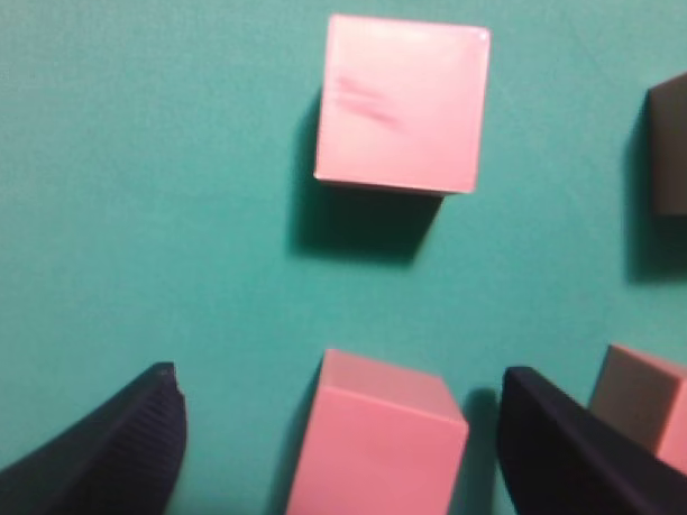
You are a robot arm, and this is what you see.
The camera sees the point at x=511, y=472 at a depth of 112 millimetres.
Measured from the camera, the point at x=491, y=355 is 139 millimetres away.
In this image, the point at x=355, y=199 is behind the point at x=153, y=495 by roughly 31 millimetres.
From where the picture was taken, the point at x=640, y=224 is about 134 millimetres away.
The estimated depth of the point at x=622, y=125 from the camera is 133 millimetres.
The point at x=289, y=128 appears at a camera distance of 135 millimetres.
